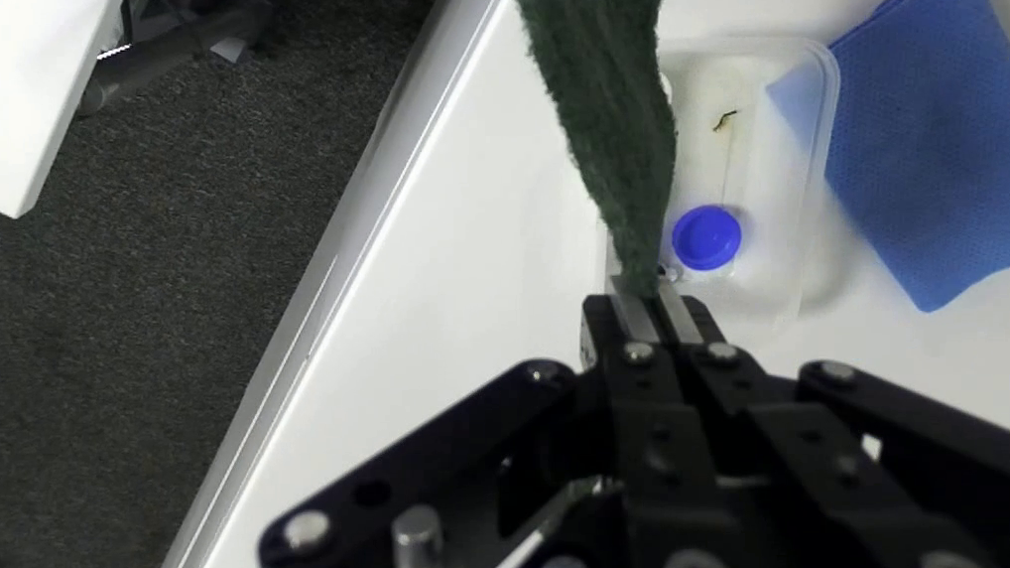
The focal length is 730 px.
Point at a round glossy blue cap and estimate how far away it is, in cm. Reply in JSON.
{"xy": [706, 236], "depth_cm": 43.2}
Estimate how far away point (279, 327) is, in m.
1.402
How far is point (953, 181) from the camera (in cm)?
41.5
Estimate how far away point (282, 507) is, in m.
0.493
